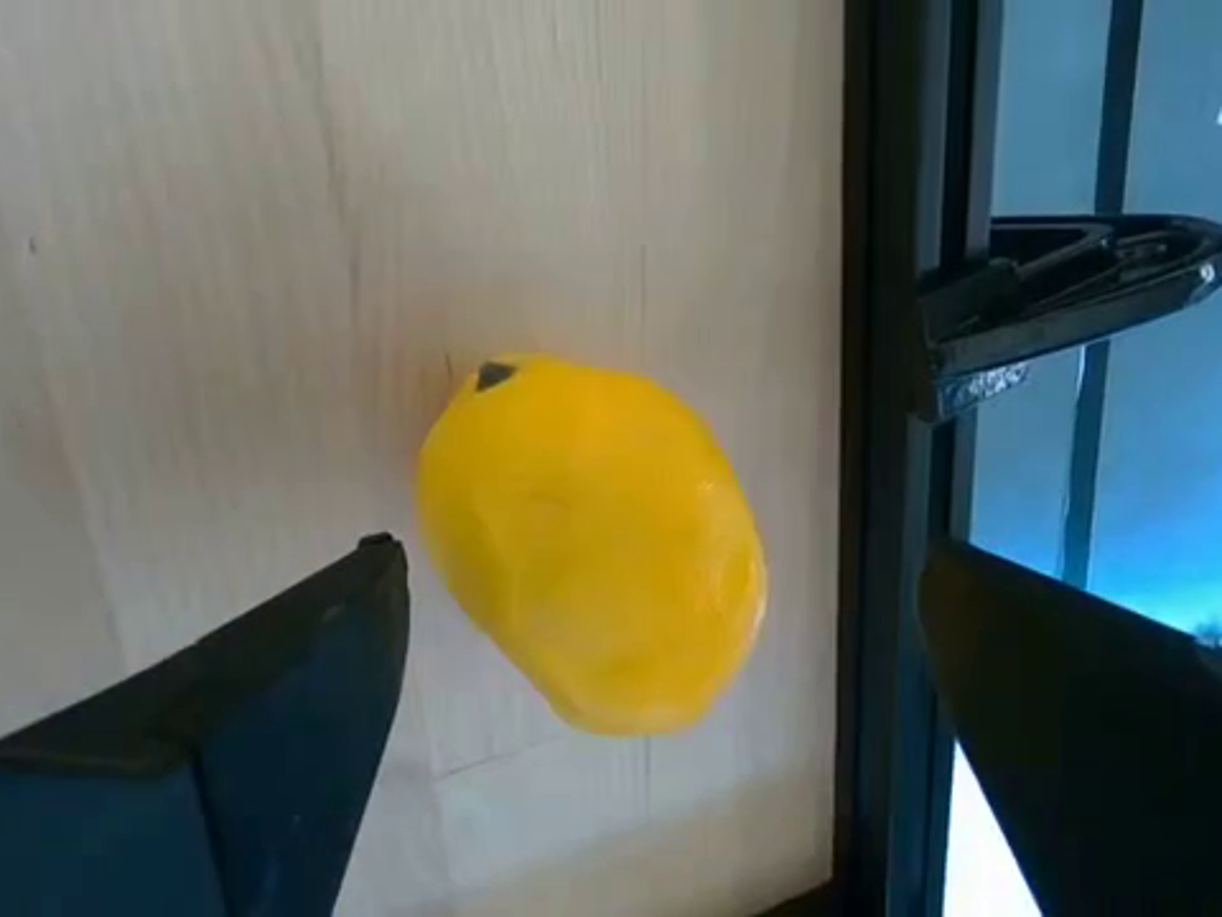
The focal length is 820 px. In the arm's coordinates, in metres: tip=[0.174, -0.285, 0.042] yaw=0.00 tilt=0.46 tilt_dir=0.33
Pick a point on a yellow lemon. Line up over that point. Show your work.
Yellow lemon: pixel (596, 551)
Spot straight below the gripper: (635, 586)
Offset right in the picture ≈ -0.004 m
Offset up in the picture ≈ 0.004 m
Picture right, in the arm's axes = (cos(yaw), sin(yaw)) = (cos(0.00), sin(0.00)) = (1.000, 0.000)
Picture up, in the arm's axes = (-sin(yaw), cos(yaw)) = (0.000, 1.000)
Move = offset right × picture right + offset up × picture up = -0.004 × (1.000, 0.000) + 0.004 × (0.000, 1.000) = (-0.004, 0.004) m
Target = tip + move = (0.174, -0.285) + (-0.004, 0.004) = (0.170, -0.281) m
Distance to move = √((-0.004)² + 0.004²) = 0.006 m
Lined up before moving (within 0.02 m)? 0.006 < 0.02, so yes
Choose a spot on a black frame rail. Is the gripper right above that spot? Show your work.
Black frame rail: pixel (905, 383)
Spot straight below the gripper: (635, 586)
Offset right in the picture ≈ 0.076 m
Offset up in the picture ≈ 0.021 m
Picture right, in the arm's axes = (cos(yaw), sin(yaw)) = (cos(0.00), sin(0.00)) = (1.000, 0.000)
Picture up, in the arm's axes = (-sin(yaw), cos(yaw)) = (0.000, 1.000)
Move = offset right × picture right + offset up × picture up = 0.076 × (1.000, 0.000) + 0.021 × (0.000, 1.000) = (0.076, 0.021) m
Target = tip + move = (0.174, -0.285) + (0.076, 0.021) = (0.250, -0.264) m
Distance to move = √(0.076² + 0.021²) = 0.079 m
Lined up (within 0.02 m)? 0.079 ≥ 0.02, so no
